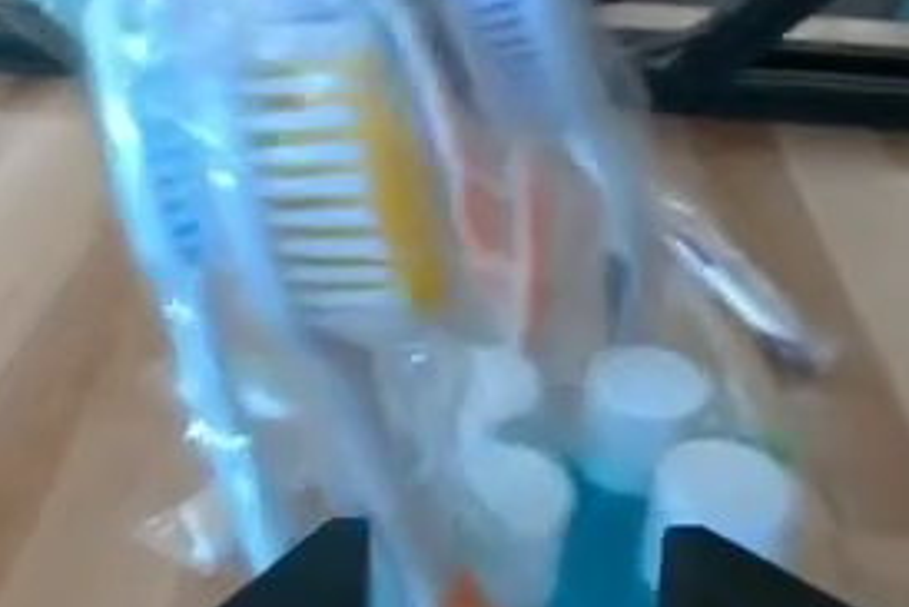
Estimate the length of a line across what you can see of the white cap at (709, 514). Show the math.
Actual size ≈ 2.3 cm
Opposite edges: (651, 514), (797, 514)
Size in the image = 797 - 651 = 146 px
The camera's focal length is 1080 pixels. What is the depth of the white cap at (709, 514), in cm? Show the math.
Distance from the camera = focal length · actual size / size in the image = 1080 · 2.3 / 146 = 17.0 cm
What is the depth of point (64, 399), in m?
0.340
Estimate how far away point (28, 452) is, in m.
0.318
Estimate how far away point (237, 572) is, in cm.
28.4
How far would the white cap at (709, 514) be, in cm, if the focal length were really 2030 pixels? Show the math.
Distance from the camera = focal length · actual size / size in the image = 2030 · 2.3 / 146 = 32.0 cm
